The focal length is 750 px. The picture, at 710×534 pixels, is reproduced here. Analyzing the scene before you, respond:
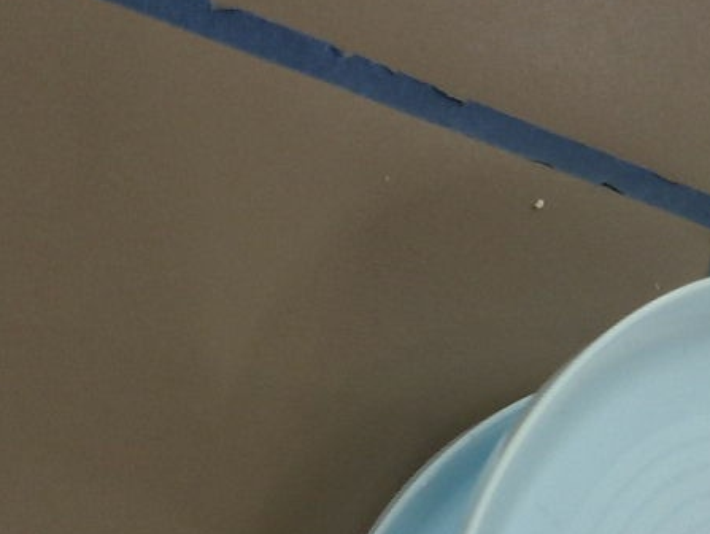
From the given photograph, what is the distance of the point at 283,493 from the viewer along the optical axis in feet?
0.598

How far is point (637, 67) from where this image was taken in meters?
0.215

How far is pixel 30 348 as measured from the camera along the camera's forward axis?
16.7 cm

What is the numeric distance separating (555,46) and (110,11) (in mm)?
114

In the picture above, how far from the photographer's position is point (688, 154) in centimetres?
22.0

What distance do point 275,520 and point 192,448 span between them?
0.090ft

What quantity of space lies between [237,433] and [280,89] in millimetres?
83

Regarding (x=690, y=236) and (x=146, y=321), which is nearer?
(x=146, y=321)

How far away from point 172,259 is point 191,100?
0.037 m

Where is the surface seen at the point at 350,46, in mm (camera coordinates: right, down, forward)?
(-1, -54, 190)

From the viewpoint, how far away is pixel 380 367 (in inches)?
7.51

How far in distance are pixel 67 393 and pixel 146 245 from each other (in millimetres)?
38

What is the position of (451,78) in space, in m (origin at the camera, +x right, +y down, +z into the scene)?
(0.025, -0.049, 0.198)

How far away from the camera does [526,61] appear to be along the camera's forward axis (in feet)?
0.672

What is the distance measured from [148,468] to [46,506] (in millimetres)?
23

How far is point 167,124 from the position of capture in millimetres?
177

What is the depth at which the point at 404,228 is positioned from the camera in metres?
0.193

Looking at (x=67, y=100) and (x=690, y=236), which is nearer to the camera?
(x=67, y=100)

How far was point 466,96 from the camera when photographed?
19.9 centimetres

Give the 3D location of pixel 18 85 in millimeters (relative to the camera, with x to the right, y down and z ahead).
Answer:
(-73, -39, 168)

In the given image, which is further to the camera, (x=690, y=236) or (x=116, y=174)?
(x=690, y=236)
